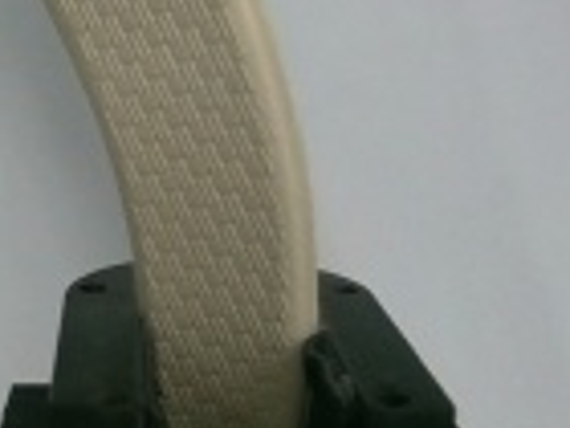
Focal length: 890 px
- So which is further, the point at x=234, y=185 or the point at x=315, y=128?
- The point at x=315, y=128.
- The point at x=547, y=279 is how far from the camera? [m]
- 0.230 m.
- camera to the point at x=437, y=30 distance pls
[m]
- 0.231 m.
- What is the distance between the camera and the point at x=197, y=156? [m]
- 0.077 m.
